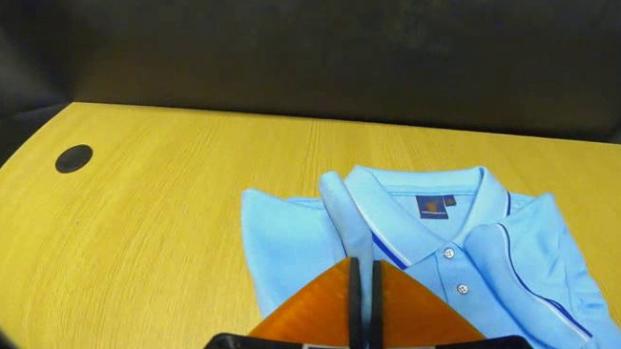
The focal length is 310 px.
camera to the point at (121,174) distance pls
Answer in centimetres. Roughly is fine.
27 cm
Camera distance of the point at (385,321)? Answer in centimetres. Roughly is fine.
9 cm
distance camera the point at (335,133)
Answer in centimetres. Roughly is fine.
33 cm
Measured from the camera, is the point at (601,20) farther than the point at (594,271)? Answer yes or no.
yes
how far apart the point at (601,20) and the point at (385,321)
Answer in centimetres. Roughly is fine.
44 cm
How far into the scene is the point at (345,308), counting from the camera? Answer in centimetres. Roughly is fine.
10 cm
I want to know how far the point at (345,308) is from the point at (335,133). Answer in centimetres. Roughly is fine.
26 cm
What is the distance between the camera and the point at (215,130)? Answer in centimetres. Roughly is fine.
33 cm
